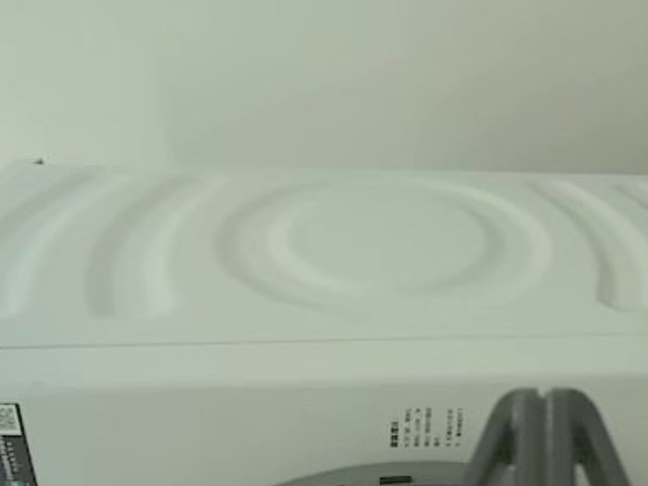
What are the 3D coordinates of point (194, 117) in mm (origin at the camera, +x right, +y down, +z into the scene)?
(-143, -139, 1064)

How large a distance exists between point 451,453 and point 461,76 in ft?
2.029

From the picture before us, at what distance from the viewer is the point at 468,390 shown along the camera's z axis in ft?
1.590

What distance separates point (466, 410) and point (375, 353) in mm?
76

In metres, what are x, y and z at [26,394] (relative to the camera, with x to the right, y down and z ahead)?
(-0.169, 0.090, 0.517)

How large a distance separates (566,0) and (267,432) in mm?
674

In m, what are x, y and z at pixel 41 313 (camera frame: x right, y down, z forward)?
(-0.184, 0.050, 0.604)

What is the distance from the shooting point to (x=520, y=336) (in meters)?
0.512

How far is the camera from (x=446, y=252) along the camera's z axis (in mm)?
613

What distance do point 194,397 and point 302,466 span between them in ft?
0.248

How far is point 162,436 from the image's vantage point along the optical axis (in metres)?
0.520

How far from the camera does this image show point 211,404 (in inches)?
20.02

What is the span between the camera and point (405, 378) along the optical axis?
494 mm

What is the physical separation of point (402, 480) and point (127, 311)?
0.721 feet

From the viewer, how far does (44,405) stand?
1.700 feet

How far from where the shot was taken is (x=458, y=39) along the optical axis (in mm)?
996

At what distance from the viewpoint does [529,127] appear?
101.8cm

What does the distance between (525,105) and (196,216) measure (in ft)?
1.458
